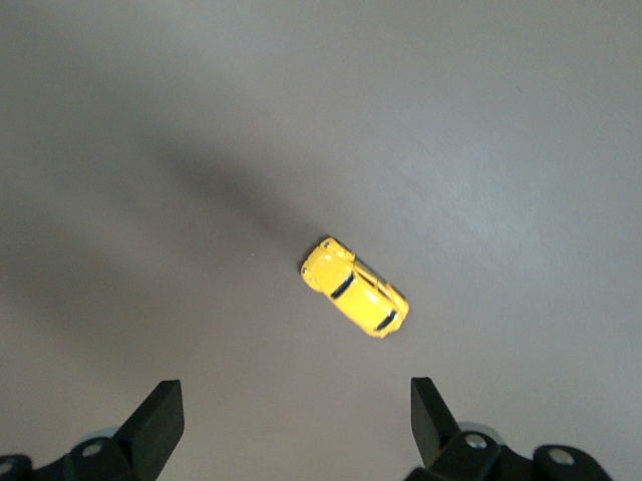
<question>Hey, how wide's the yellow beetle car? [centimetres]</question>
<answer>4.3 cm or so.</answer>
